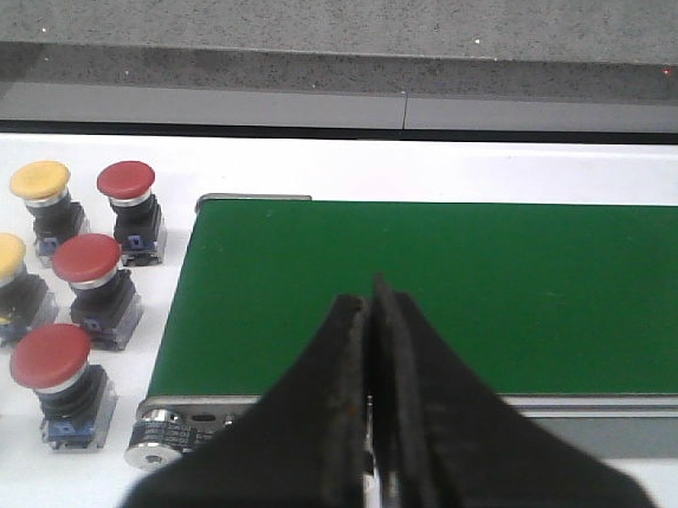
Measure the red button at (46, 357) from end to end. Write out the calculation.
True size: about 3.7 cm
Endpoints: (12, 357), (86, 357)
Size in pixels = 86 - 12 = 74 px
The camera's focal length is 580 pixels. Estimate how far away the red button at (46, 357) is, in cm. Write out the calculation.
Depth = focal length * true size / size in pixels = 580 * 3.7 / 74 = 29.0 cm
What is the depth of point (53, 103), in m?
0.55
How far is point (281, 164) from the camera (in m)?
0.55
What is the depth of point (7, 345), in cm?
39.2
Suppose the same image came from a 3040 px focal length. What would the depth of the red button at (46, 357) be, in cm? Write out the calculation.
Depth = focal length * true size / size in pixels = 3040 * 3.7 / 74 = 152.0 cm
